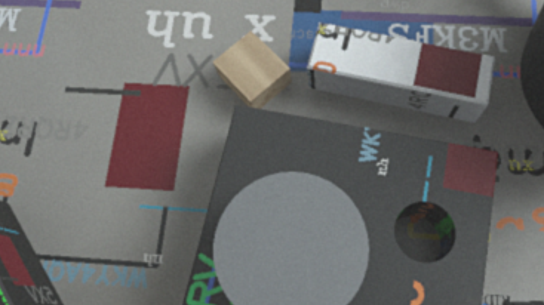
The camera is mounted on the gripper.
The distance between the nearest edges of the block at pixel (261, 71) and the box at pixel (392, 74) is 0.6 centimeters.
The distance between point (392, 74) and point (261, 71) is 4.3 centimeters.
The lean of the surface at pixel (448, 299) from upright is 90 deg.
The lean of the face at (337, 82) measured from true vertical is 0 deg.
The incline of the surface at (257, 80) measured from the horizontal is 0 deg.
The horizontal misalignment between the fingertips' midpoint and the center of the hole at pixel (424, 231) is 4.4 centimeters.
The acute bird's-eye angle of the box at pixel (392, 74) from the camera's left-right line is 15 deg.
